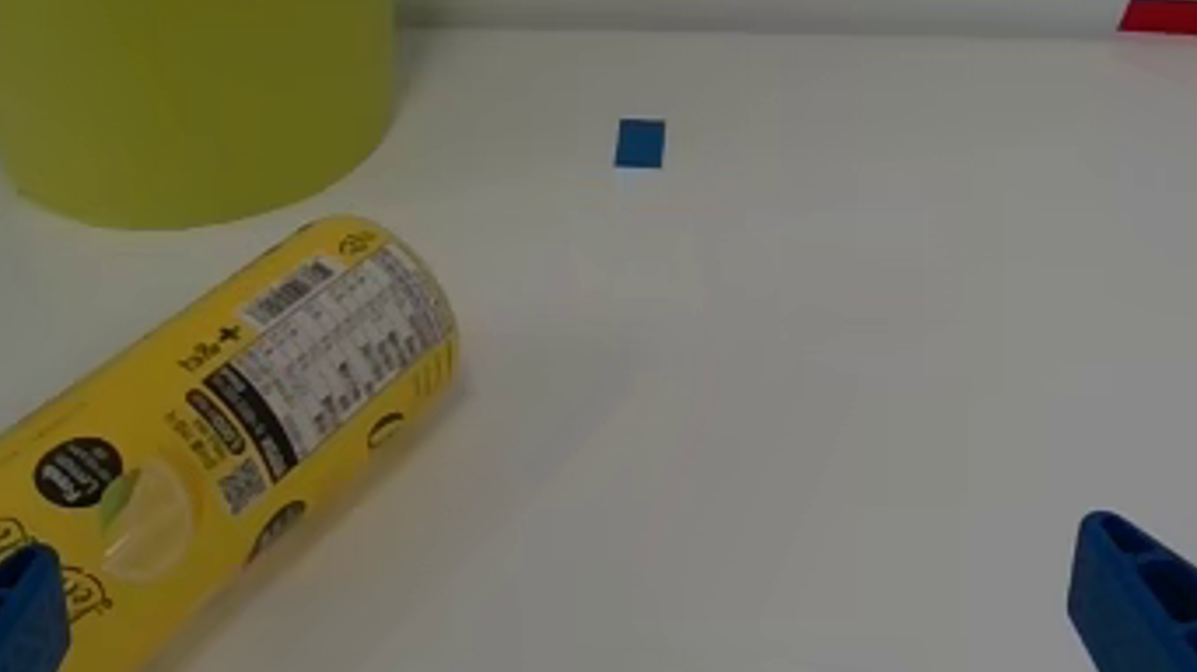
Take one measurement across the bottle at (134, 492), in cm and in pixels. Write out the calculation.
Real span ≈ 6.0 cm
Opposite edges: (59, 396), (212, 592)
Apparent span = √((212 - 59)² + (592 - 396)²) = 249 px
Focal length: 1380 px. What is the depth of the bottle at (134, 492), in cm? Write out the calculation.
Distance from the camera = focal length × real span / apparent span = 1380 × 6.0 / 249 = 33.3 cm
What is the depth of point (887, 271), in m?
0.487
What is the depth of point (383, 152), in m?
0.558
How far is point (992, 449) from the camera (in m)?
0.409
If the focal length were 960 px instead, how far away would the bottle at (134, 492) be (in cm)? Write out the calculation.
Distance from the camera = focal length × real span / apparent span = 960 × 6.0 / 249 = 23.1 cm
